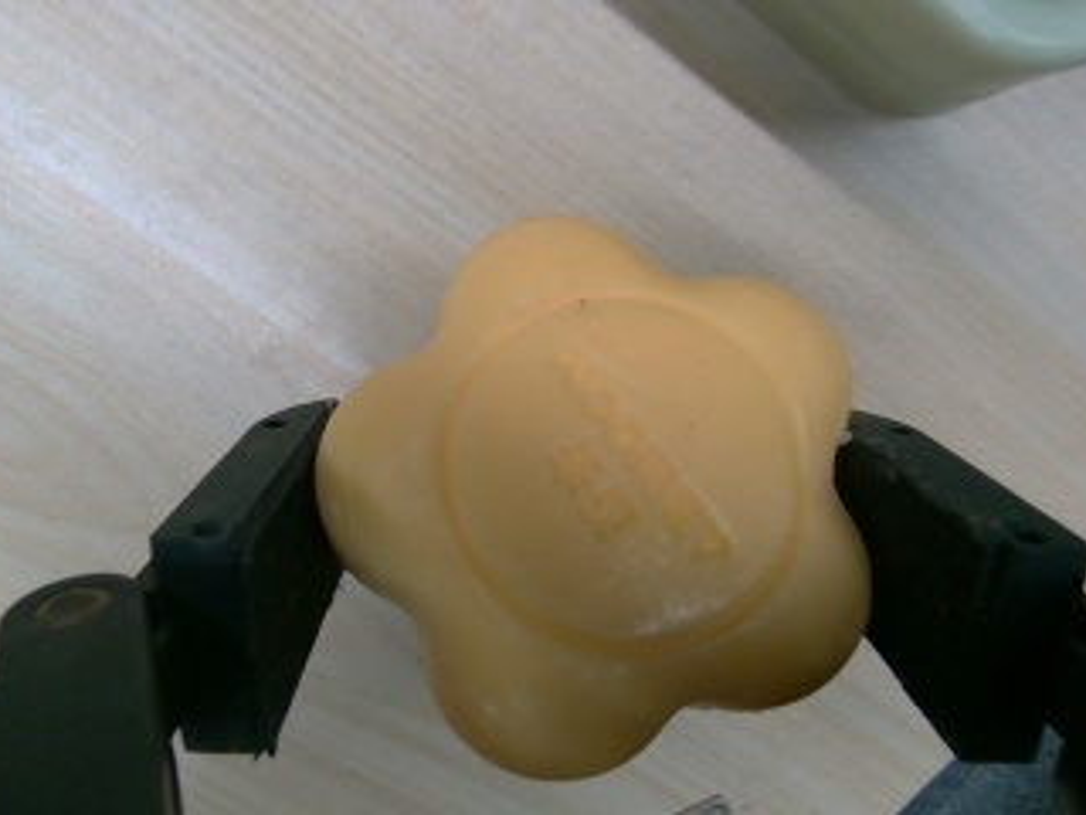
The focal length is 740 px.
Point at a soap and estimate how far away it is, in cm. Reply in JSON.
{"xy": [578, 497], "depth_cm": 7.1}
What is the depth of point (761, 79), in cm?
12.4
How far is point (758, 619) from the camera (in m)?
0.07
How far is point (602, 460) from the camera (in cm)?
7.1
